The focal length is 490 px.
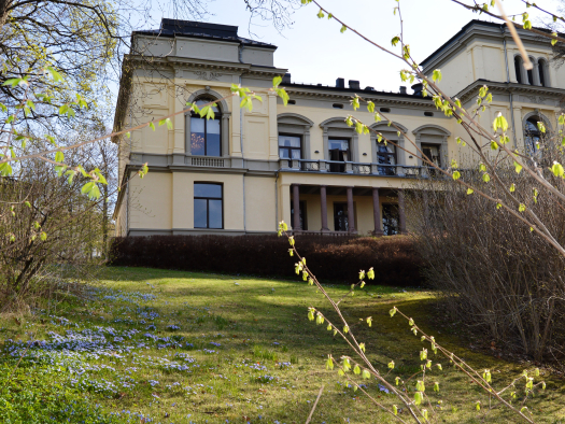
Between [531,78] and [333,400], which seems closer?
[333,400]

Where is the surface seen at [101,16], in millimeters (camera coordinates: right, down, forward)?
(-4021, -4340, 11038)

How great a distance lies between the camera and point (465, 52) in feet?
113

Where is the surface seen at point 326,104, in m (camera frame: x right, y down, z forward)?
(2.96, -7.17, 33.04)

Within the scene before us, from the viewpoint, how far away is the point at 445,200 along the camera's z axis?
40.9ft

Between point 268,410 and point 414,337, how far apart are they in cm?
544

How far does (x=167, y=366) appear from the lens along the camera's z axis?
7188mm

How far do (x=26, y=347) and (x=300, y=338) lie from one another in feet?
16.7

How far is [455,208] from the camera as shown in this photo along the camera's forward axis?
38.2ft

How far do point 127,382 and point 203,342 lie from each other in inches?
97.3

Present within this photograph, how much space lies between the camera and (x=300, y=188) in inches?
1229

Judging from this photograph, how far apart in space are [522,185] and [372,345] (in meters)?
4.25

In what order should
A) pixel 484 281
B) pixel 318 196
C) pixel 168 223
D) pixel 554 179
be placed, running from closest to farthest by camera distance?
pixel 554 179 → pixel 484 281 → pixel 168 223 → pixel 318 196

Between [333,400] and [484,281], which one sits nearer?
[333,400]

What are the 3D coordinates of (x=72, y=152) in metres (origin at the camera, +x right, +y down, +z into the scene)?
(-4.12, -1.17, 9.66)

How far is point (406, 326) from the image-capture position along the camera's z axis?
11715 millimetres

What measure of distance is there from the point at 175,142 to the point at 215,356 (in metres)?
21.5

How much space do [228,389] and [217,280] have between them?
11.0 metres

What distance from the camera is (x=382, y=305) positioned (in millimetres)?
14102

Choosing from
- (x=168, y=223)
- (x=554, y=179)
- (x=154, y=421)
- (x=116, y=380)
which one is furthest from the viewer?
(x=168, y=223)

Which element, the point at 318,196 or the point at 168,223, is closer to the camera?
the point at 168,223

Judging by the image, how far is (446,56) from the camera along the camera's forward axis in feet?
120

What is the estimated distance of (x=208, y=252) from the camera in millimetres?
21629
